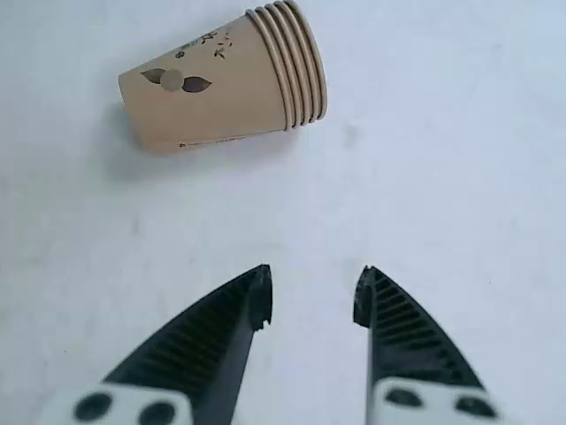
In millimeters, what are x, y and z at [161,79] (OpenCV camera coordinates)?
(-61, -67, 210)

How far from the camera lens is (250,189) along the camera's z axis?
277mm

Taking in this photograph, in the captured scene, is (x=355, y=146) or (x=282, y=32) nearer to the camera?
(x=282, y=32)

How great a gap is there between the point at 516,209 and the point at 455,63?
0.12 metres

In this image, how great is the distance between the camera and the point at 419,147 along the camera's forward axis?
29.9cm

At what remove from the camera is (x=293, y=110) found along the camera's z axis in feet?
0.75

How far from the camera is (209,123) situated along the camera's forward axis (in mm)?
226

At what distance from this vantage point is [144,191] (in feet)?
0.87

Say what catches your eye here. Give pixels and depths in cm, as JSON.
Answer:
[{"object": "cups", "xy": [225, 85], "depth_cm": 21.3}]

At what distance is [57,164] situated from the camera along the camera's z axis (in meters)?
0.26

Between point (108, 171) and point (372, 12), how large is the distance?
223 millimetres

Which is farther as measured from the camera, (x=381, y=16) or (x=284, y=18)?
(x=381, y=16)

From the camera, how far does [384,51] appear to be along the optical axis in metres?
0.30

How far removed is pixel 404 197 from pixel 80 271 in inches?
8.89

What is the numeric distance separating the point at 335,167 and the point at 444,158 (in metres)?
0.09

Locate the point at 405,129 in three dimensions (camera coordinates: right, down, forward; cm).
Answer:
(9.4, -5.7, 29.8)

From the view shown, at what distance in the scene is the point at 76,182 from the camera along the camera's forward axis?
258 mm
